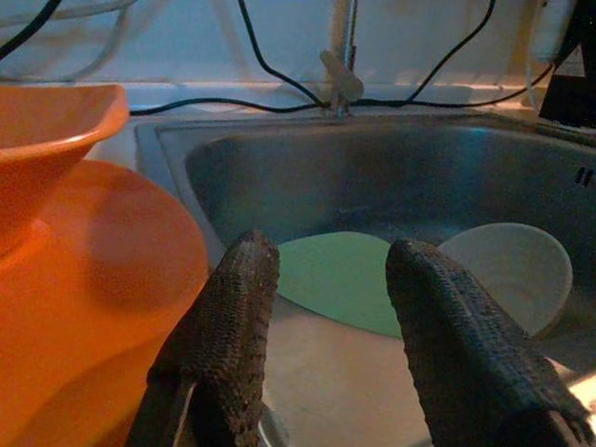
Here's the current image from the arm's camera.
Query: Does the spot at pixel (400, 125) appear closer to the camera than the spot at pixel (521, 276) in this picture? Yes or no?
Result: no
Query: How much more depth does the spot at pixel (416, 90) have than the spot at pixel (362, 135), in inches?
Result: 4.1 inches, approximately.
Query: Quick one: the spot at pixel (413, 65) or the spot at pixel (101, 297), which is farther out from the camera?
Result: It would be the spot at pixel (413, 65).
